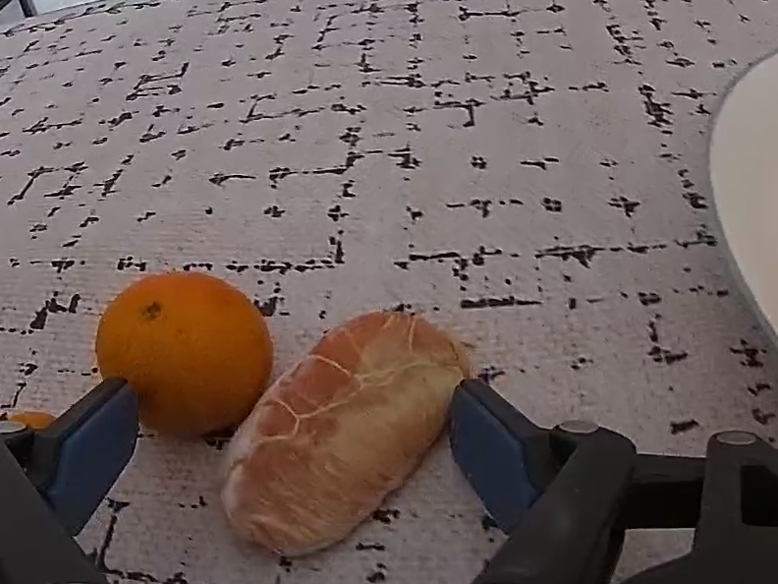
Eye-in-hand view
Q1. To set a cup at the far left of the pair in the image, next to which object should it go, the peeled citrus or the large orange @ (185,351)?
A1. The large orange.

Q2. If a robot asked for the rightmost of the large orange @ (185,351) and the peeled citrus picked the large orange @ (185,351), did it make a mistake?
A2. Yes.

